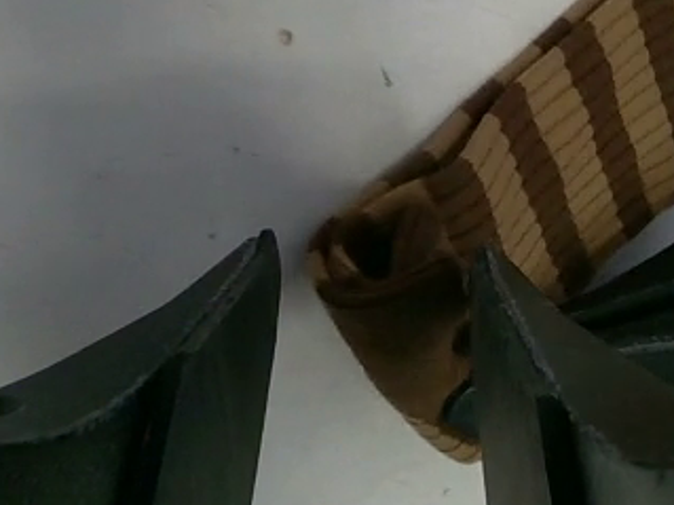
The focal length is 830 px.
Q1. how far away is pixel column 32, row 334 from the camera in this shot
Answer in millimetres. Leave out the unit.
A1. 150

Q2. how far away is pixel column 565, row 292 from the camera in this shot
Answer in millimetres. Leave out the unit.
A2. 219

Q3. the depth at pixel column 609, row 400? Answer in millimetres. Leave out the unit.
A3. 80

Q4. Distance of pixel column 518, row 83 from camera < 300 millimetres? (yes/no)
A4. Yes

